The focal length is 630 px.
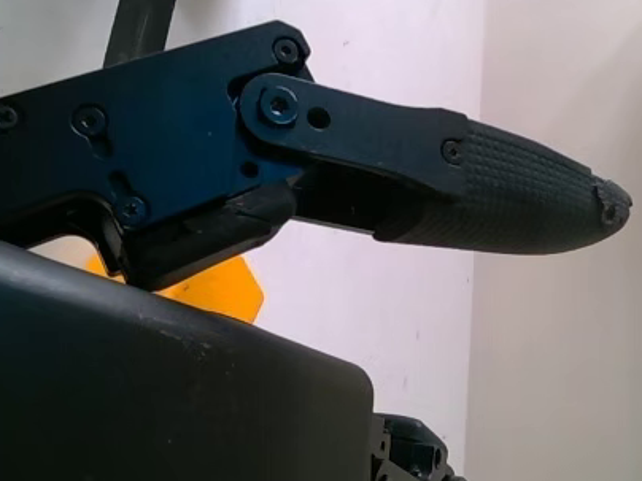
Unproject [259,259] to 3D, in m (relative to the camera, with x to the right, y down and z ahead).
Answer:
(-0.030, 0.009, 0.306)

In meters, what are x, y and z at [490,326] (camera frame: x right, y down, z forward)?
(0.159, 0.080, 0.590)

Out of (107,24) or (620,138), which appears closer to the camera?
(107,24)

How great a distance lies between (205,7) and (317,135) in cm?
22.0

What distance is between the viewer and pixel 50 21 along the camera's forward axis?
20.2 centimetres

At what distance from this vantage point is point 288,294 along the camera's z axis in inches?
12.74

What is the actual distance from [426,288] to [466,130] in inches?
16.29

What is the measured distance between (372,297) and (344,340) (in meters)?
0.050

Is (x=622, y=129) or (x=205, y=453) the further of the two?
(x=622, y=129)

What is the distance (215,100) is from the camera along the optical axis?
0.277 feet

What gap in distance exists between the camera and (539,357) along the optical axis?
0.560m

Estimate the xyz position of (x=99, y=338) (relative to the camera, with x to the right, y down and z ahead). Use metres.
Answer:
(-0.021, 0.010, 0.061)

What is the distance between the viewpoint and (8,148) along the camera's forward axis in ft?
0.244

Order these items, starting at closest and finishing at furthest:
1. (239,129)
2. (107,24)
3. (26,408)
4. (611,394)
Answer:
(26,408) → (239,129) → (107,24) → (611,394)

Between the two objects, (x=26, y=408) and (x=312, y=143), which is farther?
(x=312, y=143)

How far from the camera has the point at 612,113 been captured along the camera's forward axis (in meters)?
0.625

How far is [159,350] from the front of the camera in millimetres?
65

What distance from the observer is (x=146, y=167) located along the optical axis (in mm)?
80

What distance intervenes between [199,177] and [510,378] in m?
0.536

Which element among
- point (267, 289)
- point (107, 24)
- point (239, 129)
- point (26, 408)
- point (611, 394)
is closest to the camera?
point (26, 408)

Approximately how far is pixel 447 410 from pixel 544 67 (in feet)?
1.306

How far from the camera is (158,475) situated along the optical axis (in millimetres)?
64
